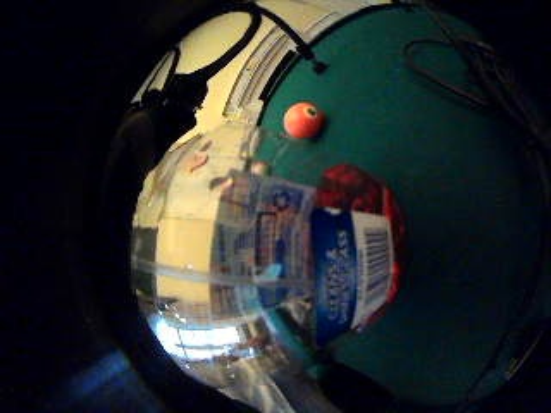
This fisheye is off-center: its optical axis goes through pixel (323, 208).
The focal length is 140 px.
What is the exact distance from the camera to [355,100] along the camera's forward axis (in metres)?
0.148

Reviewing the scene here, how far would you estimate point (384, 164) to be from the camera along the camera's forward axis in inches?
4.59

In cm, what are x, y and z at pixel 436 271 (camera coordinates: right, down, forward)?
(8.1, 4.5, 7.2)

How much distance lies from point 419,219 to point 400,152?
0.193 ft

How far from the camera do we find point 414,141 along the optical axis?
0.304ft

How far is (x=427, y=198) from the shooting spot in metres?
0.085

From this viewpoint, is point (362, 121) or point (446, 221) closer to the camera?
point (446, 221)

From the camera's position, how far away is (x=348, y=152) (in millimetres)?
154

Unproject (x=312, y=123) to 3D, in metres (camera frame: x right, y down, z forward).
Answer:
(-0.015, -0.120, 0.174)

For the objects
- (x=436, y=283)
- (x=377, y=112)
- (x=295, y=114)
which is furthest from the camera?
(x=295, y=114)

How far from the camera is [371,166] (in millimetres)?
129

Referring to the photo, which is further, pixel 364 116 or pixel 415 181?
pixel 364 116

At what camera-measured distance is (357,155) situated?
0.469 ft

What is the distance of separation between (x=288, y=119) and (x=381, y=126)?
13.1cm

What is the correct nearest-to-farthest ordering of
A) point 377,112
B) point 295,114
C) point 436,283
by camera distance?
point 436,283 → point 377,112 → point 295,114

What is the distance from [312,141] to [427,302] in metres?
0.257

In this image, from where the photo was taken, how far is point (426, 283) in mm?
76

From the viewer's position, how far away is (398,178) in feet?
0.347

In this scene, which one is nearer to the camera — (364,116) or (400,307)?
(400,307)

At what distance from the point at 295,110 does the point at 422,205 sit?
7.60 inches

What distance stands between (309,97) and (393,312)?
40.7 cm

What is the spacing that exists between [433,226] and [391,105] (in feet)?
0.397

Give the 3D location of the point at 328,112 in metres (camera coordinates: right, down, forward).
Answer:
(0.008, -0.155, 0.195)
